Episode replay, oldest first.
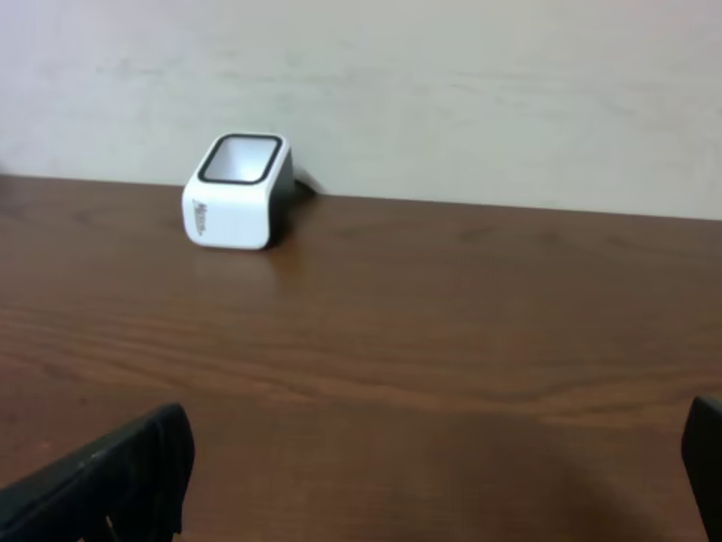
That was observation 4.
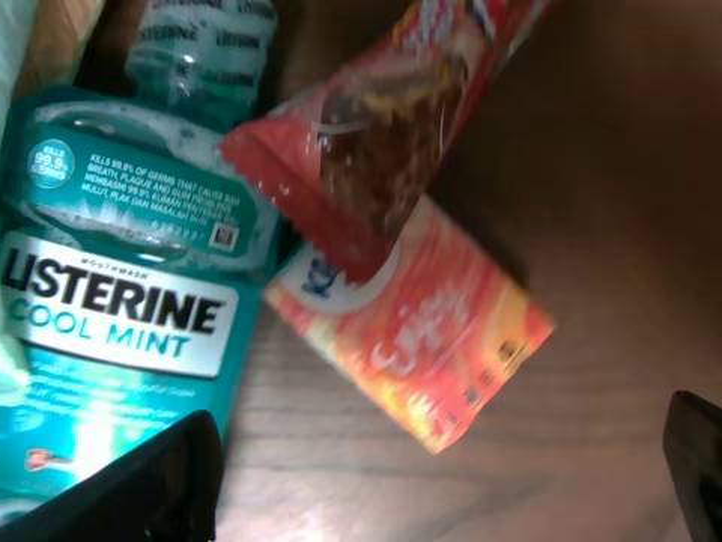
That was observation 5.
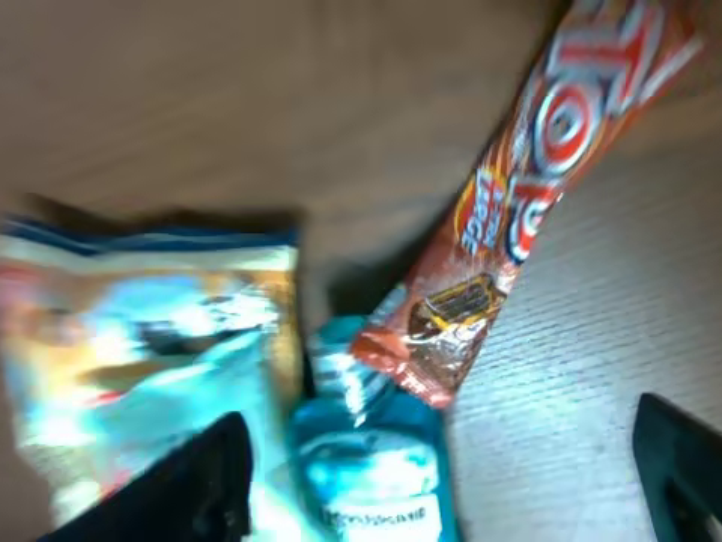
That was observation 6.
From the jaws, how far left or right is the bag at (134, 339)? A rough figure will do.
Approximately 0.12 m to the left.
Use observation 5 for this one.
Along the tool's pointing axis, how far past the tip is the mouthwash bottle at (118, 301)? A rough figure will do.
0.03 m from the fingertips.
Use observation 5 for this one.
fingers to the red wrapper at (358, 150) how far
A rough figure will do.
Roughly 0.08 m.
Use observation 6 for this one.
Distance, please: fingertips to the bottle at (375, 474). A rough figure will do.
About 0.13 m from the bottle at (375, 474).
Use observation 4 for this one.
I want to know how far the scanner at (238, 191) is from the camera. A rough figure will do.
The scanner at (238, 191) sits about 0.46 m away.
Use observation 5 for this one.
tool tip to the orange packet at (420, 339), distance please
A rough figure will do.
Approximately 0.05 m.
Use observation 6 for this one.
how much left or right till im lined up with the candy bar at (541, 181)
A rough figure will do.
Estimate: 0.04 m to the right.
